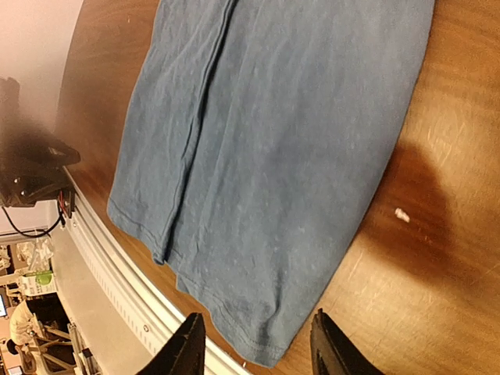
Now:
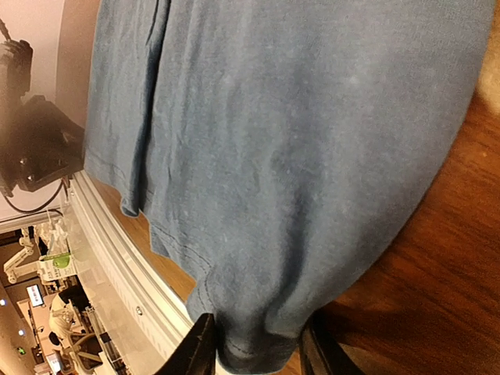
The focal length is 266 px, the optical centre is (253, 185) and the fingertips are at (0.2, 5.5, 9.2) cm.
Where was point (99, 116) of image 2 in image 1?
[128, 184]
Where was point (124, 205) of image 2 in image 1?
[155, 257]
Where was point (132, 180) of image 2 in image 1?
[164, 243]
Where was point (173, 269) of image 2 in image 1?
[186, 298]
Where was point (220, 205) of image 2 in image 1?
[231, 269]
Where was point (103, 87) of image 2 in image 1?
[133, 163]
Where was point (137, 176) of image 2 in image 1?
[167, 240]
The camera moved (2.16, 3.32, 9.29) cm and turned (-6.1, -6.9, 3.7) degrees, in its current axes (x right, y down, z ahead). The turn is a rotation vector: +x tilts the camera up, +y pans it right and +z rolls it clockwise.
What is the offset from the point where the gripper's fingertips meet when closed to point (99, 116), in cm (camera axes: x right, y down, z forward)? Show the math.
In image 1: (128, 184)
Lens distortion: too large to triangulate
Estimated depth ≈ 18.8 cm
Right of the camera ≈ -12.7 cm
Down from the camera ≈ -5.8 cm
Offset = (right, down, depth) − fingertips = (-12.7, -5.8, 18.8) − (0.2, 5.5, 9.2) = (-12.9, -11.3, 9.6) cm
Between the fingers? no
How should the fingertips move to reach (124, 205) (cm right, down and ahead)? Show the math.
In image 1: (155, 257)
Lens distortion: noticeable, but triangulation still works here
Without the rotation = (155, 257) rotated by (6.1, 6.9, -3.7) degrees = (195, 230)
Disparity in x = 195 − 124 = 71 px
Pixels from centre = 195 − 253 = -58 px
Depth = (focal length × move right − pixels from centre × move ahead) / disparity = (266 × 2.16 − (-58) × 9.29) / 71 = (574.56 − (-538.82)) / 71 = 1113.38 / 71 = 15.7 cm
Right of the camera ≈ -8.4 cm
Down from the camera ≈ 1.2 cm
Offset = (right, down, depth) − fingertips = (-8.4, 1.2, 15.7) − (0.2, 5.5, 9.2) = (-8.6, -4.3, 6.5) cm
Between the fingers? no
